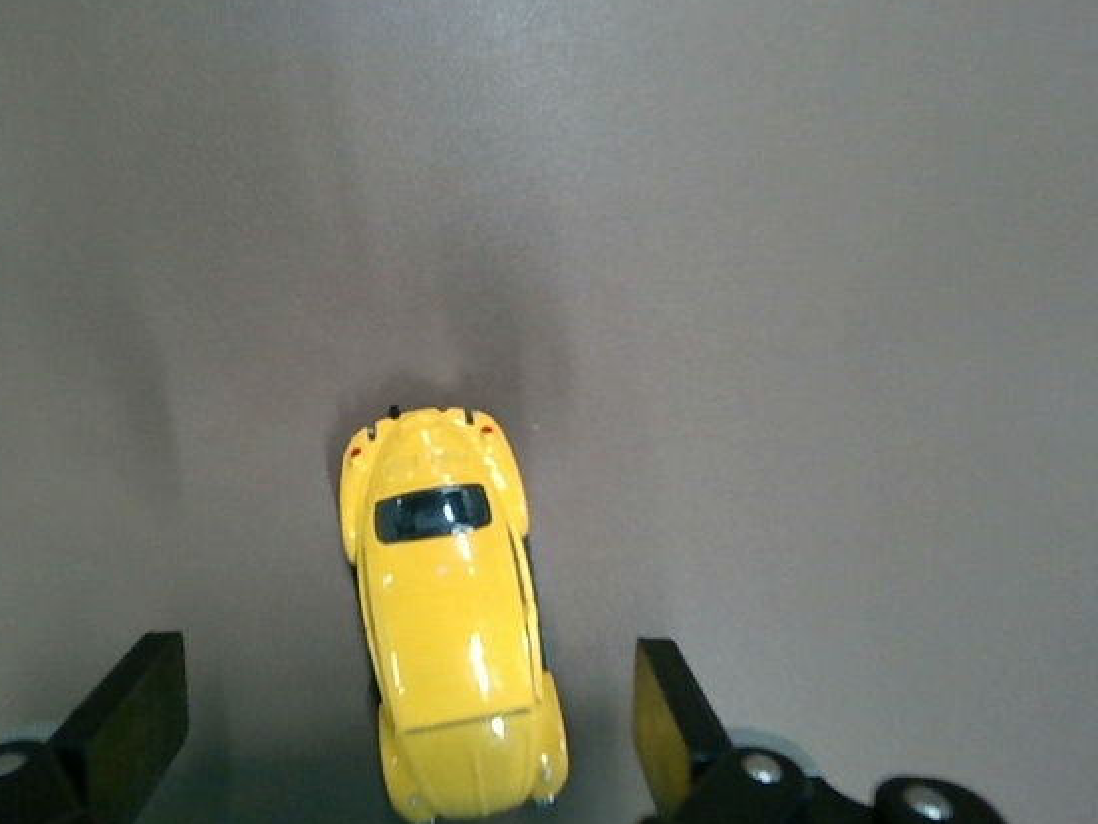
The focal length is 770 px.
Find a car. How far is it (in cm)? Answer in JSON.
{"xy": [433, 511], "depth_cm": 17.5}
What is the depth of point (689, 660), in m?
0.212
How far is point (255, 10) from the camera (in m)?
0.190
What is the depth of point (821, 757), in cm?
21.7
